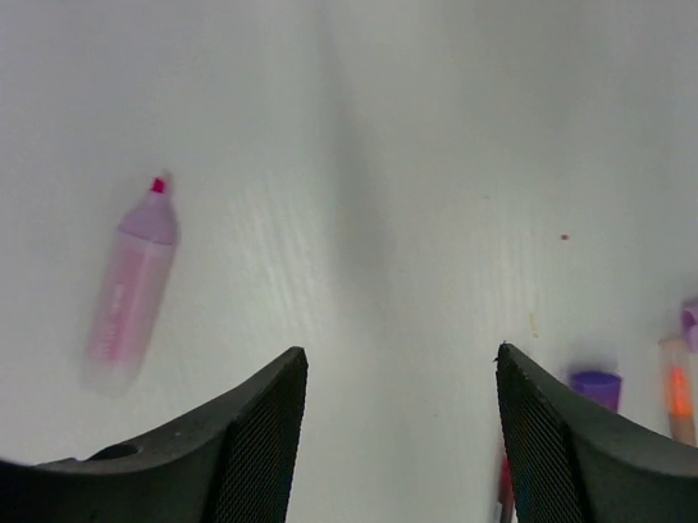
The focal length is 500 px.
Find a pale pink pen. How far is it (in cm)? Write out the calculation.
Pixel: (145, 245)
Edge pixels: (105, 277), (163, 293)
Apparent size = sqrt((163 - 105)^2 + (293 - 277)^2) = 60 px
Real size: about 2.5 cm
Distance from the camera = focal length * real size / apparent size = 500 * 2.5 / 60 = 20.8 cm
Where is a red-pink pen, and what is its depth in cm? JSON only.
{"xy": [503, 509], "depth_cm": 27.3}
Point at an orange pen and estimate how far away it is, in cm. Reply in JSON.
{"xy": [674, 349], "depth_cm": 25.7}
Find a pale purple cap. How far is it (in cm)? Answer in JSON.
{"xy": [597, 386], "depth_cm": 24.4}
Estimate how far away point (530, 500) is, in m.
0.107
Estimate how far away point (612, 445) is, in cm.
7.6
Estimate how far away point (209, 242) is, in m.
0.224
